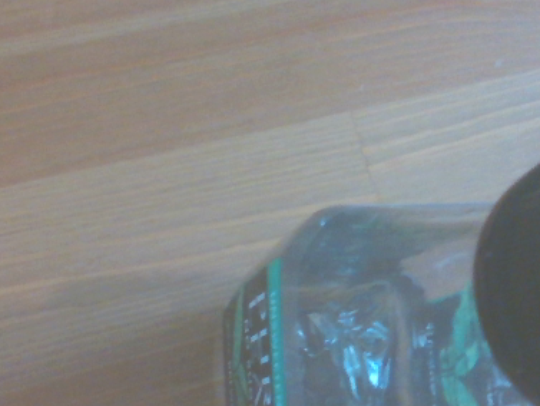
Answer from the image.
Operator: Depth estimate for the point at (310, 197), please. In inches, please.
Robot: 12 inches
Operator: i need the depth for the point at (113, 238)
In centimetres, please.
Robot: 29 centimetres
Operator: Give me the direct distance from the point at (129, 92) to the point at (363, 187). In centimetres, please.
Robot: 9 centimetres
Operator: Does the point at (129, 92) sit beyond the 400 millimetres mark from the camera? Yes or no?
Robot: no
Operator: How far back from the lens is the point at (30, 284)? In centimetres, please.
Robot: 28 centimetres
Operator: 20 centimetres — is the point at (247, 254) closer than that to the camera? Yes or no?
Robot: no
